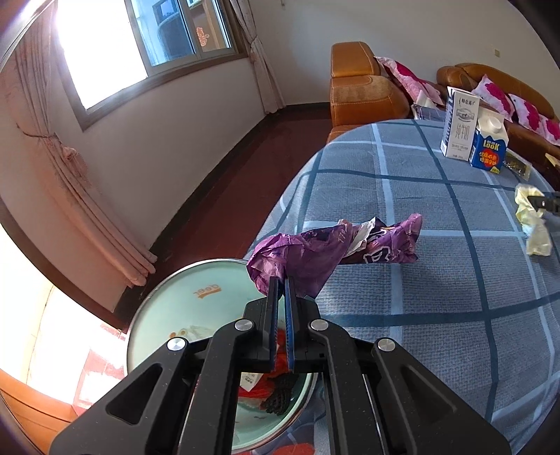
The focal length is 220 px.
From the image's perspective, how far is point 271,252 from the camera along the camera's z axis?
12.4cm

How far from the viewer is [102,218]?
0.670 metres

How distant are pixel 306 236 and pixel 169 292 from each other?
213 millimetres

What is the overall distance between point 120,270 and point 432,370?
43.21 inches

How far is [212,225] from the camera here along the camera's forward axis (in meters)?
1.295

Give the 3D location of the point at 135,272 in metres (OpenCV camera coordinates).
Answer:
(-0.684, 0.200, 0.845)

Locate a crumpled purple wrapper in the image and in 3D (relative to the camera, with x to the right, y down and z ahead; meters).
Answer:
[314,252], at (0.021, 0.013, 0.128)

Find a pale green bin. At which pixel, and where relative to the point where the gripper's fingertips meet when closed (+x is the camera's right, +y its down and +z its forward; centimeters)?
[182, 307], offset (-13.8, 7.4, 13.7)

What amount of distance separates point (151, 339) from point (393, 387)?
0.943ft

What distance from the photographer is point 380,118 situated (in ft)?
2.976

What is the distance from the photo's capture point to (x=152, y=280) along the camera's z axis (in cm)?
107.5

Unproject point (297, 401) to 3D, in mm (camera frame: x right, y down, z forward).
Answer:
(13, 136, 131)

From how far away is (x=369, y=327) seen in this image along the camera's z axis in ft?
0.488

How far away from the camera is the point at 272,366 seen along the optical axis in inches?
2.60

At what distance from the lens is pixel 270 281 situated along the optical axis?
11.2 cm

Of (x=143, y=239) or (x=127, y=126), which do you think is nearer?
(x=127, y=126)

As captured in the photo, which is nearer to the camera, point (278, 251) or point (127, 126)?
point (278, 251)

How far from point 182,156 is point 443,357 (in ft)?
4.914
